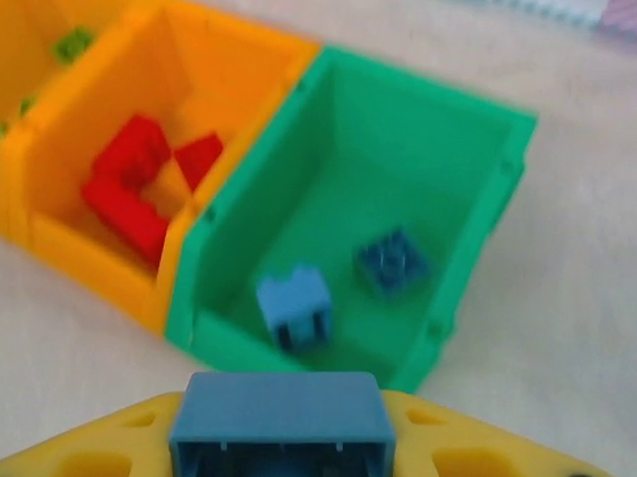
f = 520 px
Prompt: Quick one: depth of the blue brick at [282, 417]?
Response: approximately 75 mm

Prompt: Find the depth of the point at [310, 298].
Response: approximately 237 mm

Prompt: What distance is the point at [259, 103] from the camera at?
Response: approximately 348 mm

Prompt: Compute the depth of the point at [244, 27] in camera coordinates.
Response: approximately 302 mm

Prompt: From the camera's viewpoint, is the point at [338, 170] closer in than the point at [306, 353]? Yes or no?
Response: no

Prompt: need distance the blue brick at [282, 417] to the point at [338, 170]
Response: approximately 276 mm

